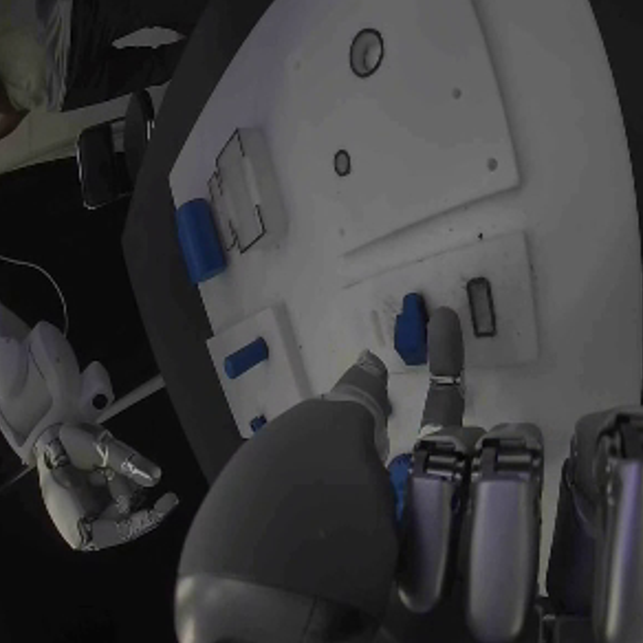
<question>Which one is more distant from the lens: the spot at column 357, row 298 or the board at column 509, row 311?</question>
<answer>The spot at column 357, row 298</answer>
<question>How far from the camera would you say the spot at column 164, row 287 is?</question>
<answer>Around 44.3 centimeters</answer>
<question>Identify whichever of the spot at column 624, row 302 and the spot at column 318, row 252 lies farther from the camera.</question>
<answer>The spot at column 318, row 252</answer>
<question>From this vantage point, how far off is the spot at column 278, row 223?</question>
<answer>Around 21.2 centimeters</answer>
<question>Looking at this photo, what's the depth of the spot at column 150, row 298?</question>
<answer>Around 50.1 centimeters</answer>
